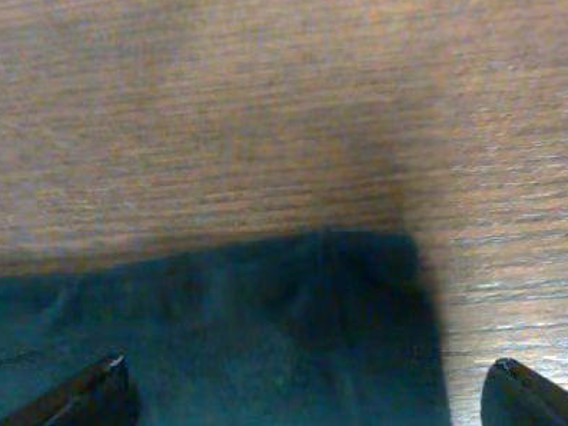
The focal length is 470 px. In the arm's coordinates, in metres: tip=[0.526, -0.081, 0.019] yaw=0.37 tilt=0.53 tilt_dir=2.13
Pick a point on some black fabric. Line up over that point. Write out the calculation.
Black fabric: at (275, 335)
Going straight down, the gripper lands at: (318, 356)
Gap right in the picture ≈ -0.012 m
Gap up in the picture ≈ 0.006 m
Picture right, in the arm's axes = (cos(yaw), sin(yaw)) = (cos(0.37), sin(0.37)) = (0.932, 0.362)
Picture up, in the arm's axes = (-sin(yaw), cos(yaw)) = (-0.362, 0.932)
Move = gap right × picture right + gap up × picture up = -0.012 × (0.932, 0.362) + 0.006 × (-0.362, 0.932) = (-0.013, 0.001) m
Target = tip + move = (0.526, -0.081) + (-0.013, 0.001) = (0.513, -0.080) m
Length of the move = √((-0.013)² + 0.001²) = 0.013 m
Lined up before the move (within 0.02 m)? 0.013 < 0.02, so yes
